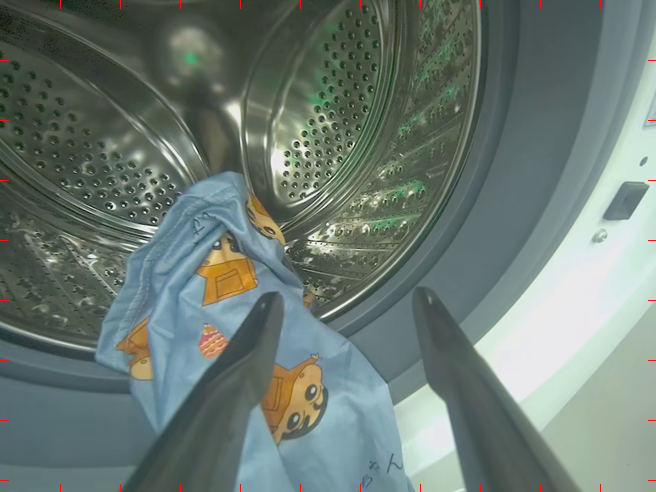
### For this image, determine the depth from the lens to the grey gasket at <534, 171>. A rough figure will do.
15 cm

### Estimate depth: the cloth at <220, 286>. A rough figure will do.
23 cm

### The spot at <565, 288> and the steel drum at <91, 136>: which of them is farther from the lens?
The steel drum at <91, 136>

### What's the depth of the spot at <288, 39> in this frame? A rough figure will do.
38 cm

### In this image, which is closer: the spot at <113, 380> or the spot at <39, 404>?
The spot at <39, 404>

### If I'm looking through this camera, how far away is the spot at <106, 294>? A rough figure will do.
37 cm

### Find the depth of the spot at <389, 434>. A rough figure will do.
18 cm

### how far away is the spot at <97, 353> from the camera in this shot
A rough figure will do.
20 cm

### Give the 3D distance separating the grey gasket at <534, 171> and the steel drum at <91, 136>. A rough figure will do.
45 cm

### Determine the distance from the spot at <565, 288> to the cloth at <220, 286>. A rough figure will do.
22 cm

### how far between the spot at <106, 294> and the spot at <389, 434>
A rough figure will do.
34 cm

